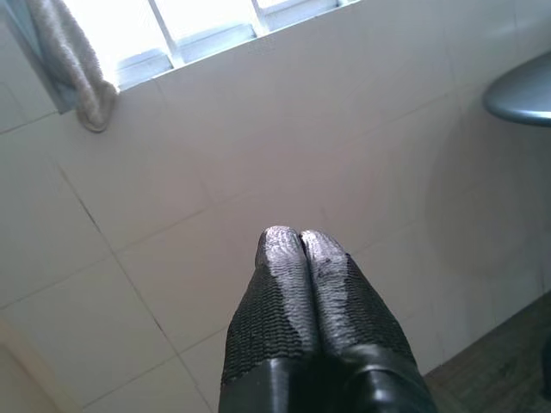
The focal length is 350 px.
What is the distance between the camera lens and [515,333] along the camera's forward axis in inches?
38.03

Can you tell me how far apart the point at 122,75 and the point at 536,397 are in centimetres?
115.2

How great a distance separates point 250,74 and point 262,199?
0.228m

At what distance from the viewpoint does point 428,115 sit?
2.576 feet

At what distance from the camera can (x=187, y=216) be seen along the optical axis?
63.2cm

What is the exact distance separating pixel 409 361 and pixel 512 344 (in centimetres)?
113.8

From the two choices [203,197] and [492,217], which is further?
[492,217]

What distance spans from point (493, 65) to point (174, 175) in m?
0.781

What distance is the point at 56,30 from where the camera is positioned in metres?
0.511

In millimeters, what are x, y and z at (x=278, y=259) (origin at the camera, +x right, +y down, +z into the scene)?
(0, 11, 71)

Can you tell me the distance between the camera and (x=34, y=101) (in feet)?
1.679

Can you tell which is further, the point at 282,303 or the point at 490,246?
the point at 490,246

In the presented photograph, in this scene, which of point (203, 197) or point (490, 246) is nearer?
point (203, 197)

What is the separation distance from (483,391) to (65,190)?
3.434 feet

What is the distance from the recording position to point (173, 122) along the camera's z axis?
0.587 metres

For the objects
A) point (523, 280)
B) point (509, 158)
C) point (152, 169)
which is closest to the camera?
point (152, 169)

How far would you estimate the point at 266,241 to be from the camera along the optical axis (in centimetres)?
7.8

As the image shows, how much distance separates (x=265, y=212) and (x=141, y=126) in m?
0.271

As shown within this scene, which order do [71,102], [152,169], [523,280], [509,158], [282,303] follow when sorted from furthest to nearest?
[523,280], [509,158], [152,169], [71,102], [282,303]

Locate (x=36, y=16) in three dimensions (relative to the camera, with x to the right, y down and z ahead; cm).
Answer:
(-34.4, -27.0, 50.0)

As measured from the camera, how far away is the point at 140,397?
684 mm

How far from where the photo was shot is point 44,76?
1.673 feet

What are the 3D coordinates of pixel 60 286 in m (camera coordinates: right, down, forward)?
(-0.366, 0.139, 0.587)
